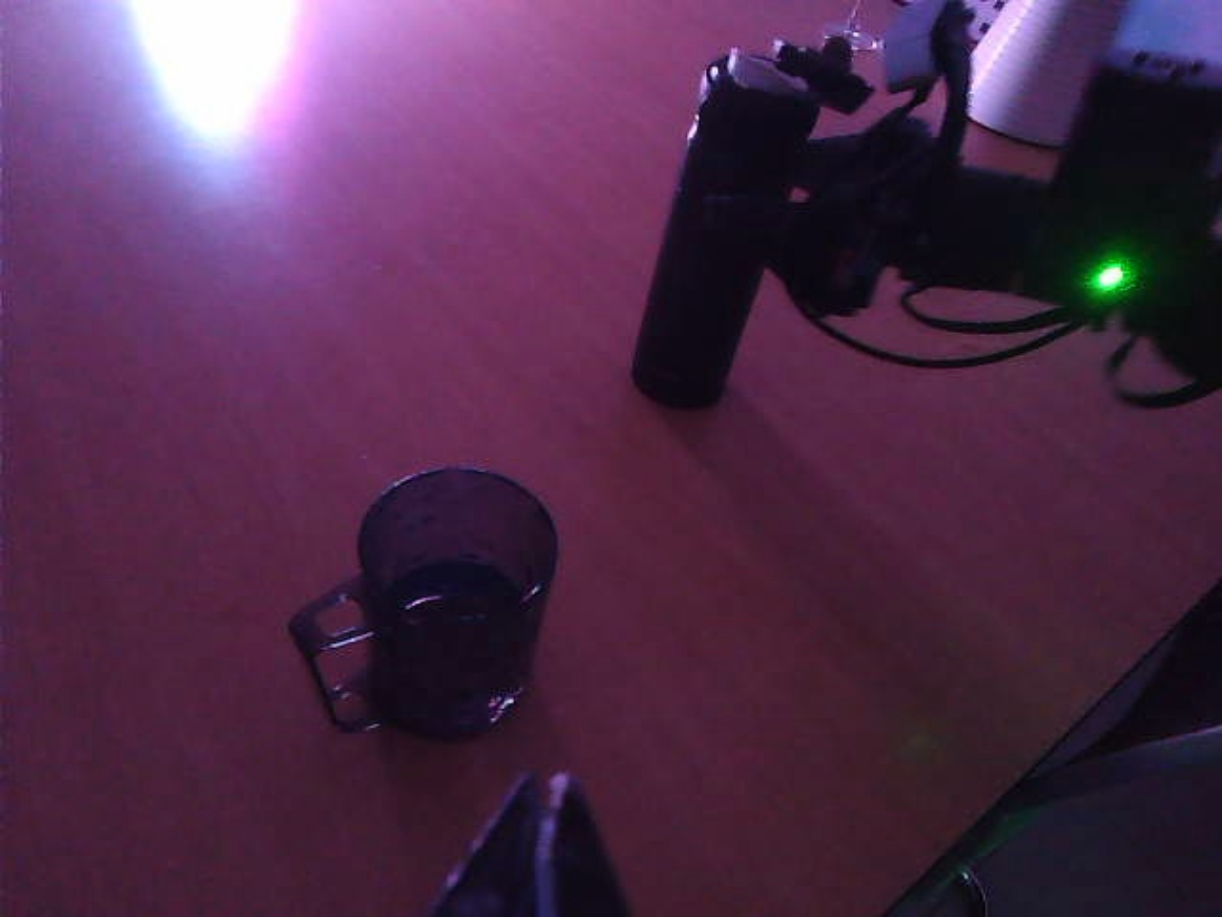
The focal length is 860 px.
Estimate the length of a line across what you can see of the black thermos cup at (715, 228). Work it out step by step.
Physical size ≈ 21.0 cm
Opposite edges: (658, 400), (771, 61)
Apparent size = √((771 - 658)² + (400 - 61)²) = 357 px
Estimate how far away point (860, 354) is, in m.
0.65
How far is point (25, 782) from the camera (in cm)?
34.3
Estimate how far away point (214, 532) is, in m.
0.44
